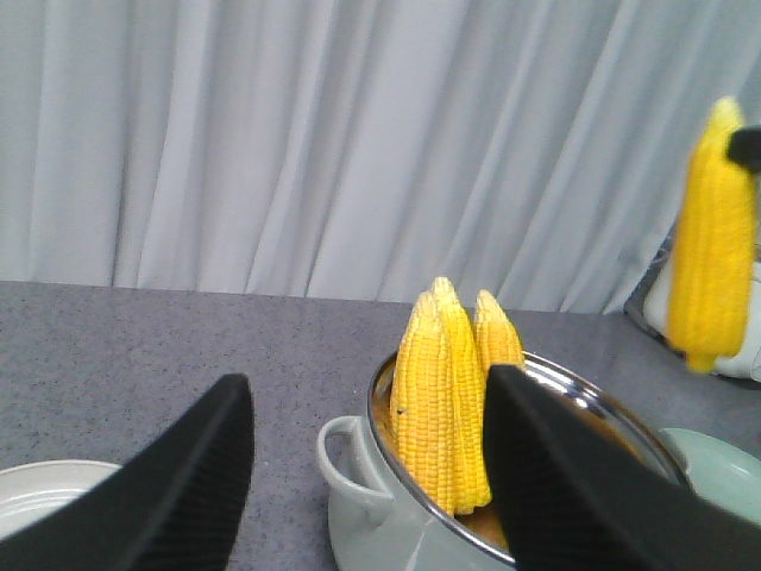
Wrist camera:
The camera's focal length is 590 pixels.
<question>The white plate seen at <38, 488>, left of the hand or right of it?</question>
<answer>left</answer>
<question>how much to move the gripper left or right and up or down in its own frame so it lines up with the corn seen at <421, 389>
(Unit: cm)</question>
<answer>4.3 to the right, 16.7 down</answer>
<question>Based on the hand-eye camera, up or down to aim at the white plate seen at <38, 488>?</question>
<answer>down</answer>
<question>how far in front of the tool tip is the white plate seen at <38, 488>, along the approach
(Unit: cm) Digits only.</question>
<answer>23.8</answer>
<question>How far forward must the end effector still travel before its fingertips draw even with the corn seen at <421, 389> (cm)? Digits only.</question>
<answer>25.4</answer>
